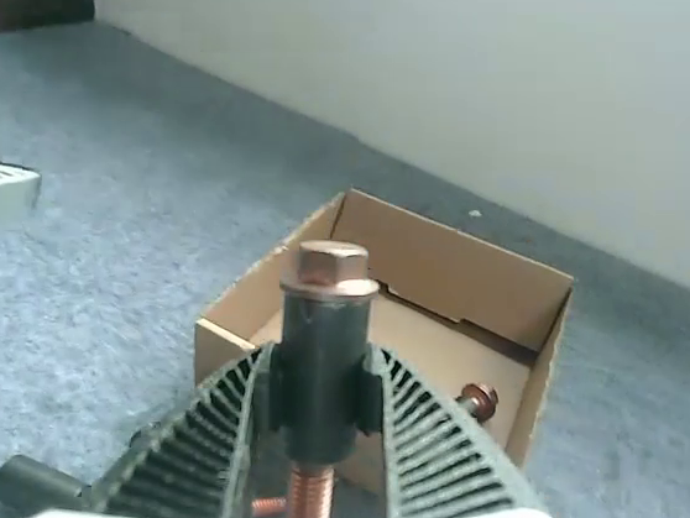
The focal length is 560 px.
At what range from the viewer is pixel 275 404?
11.4 centimetres

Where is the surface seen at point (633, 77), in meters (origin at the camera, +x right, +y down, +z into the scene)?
(0.206, -0.129, 0.393)

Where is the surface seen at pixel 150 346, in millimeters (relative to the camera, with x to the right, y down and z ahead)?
(-105, 47, 304)

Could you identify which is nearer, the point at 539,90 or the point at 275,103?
the point at 539,90

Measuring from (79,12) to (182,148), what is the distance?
356 millimetres

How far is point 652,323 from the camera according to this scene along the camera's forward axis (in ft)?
1.27

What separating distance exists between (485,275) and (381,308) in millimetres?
68

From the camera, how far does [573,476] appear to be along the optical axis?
0.28 meters

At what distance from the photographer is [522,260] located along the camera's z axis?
1.073ft

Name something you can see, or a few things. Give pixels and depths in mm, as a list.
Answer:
- copper bolt [329, 270]: 110 mm
- black sleeve [317, 367]: 112 mm

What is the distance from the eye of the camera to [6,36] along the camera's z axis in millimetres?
617

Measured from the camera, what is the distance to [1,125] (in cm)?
46.5

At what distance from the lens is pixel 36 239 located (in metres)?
0.36

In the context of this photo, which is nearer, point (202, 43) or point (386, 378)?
point (386, 378)

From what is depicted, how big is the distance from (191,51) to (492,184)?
0.38 metres

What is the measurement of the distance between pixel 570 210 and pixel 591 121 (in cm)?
7.5

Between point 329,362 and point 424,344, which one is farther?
point 424,344

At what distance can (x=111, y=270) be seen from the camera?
1.136 feet
